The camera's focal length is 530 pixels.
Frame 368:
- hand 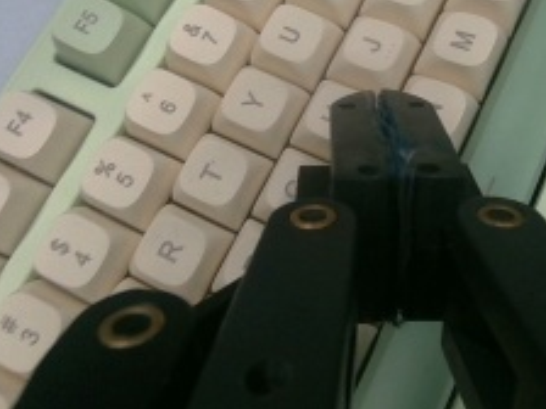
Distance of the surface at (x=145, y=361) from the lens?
61 mm
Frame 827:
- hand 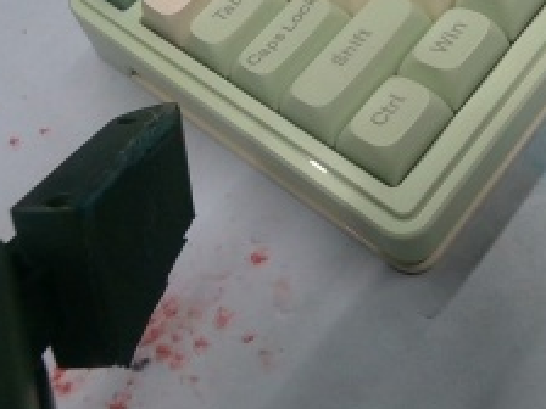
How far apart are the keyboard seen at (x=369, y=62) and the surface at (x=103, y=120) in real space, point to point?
105 mm
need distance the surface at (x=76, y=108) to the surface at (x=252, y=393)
122 mm
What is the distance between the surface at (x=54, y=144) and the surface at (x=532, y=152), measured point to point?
155 mm
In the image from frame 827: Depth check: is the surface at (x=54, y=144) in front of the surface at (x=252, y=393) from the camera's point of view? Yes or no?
no
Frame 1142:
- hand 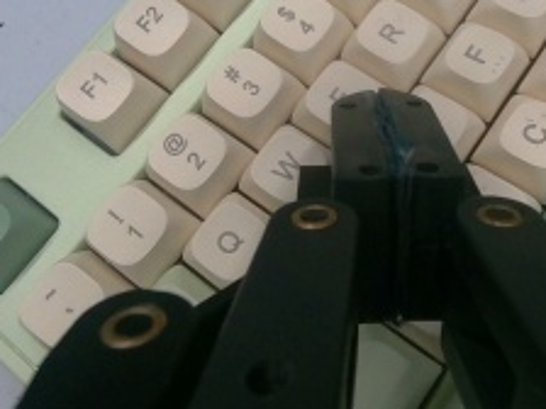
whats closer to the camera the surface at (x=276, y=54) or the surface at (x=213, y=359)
the surface at (x=213, y=359)
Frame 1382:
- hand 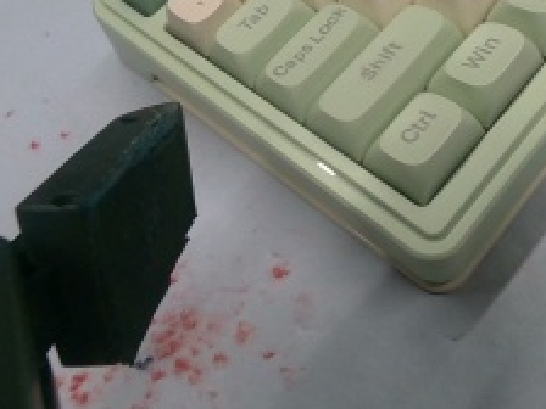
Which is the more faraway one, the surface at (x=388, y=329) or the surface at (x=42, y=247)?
the surface at (x=388, y=329)
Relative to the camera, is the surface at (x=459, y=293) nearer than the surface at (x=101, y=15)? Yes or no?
yes
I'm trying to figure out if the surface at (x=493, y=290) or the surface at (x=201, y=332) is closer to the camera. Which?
the surface at (x=493, y=290)
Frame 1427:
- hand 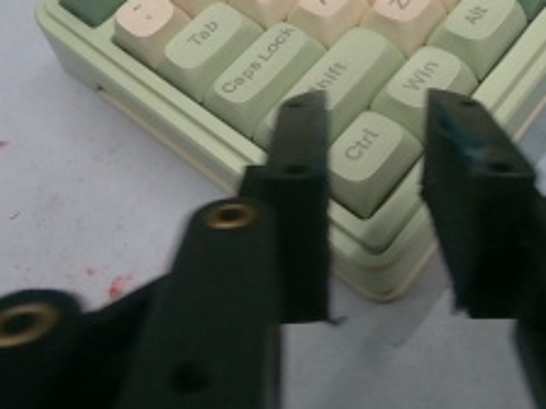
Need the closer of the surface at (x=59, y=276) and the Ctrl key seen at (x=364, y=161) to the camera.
the Ctrl key seen at (x=364, y=161)
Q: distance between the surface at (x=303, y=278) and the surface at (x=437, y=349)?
54 mm
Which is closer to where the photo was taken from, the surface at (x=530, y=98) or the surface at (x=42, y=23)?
the surface at (x=530, y=98)
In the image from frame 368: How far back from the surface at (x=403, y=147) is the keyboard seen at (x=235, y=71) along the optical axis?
42 mm
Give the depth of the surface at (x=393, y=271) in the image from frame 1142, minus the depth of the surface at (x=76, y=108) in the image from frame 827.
-113 mm
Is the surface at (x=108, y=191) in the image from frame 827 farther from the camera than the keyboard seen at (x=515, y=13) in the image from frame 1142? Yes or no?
no
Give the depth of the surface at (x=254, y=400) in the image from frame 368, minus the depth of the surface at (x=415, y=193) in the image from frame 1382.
-60 mm
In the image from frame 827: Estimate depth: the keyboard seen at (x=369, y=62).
121 mm
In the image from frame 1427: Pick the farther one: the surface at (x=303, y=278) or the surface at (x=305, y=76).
the surface at (x=305, y=76)
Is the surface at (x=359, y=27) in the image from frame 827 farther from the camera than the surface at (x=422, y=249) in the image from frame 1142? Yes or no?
yes
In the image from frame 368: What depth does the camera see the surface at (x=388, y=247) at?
85 mm
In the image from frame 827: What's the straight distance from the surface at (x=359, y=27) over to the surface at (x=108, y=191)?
76 mm
